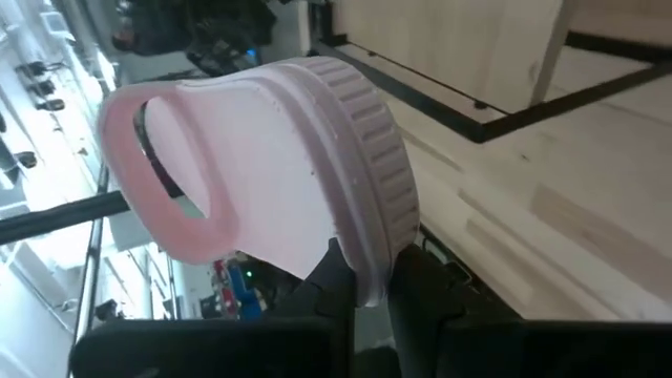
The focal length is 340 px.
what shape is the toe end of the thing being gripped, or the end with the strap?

the strap end has a wide rounded loop shape.

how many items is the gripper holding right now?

it's holding just one item.

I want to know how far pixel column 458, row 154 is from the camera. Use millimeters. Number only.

442

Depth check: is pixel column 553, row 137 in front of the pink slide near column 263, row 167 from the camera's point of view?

No

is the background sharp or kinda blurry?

kinda blurry

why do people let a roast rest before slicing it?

resting lets the juices settle so less runs out when it's cut.

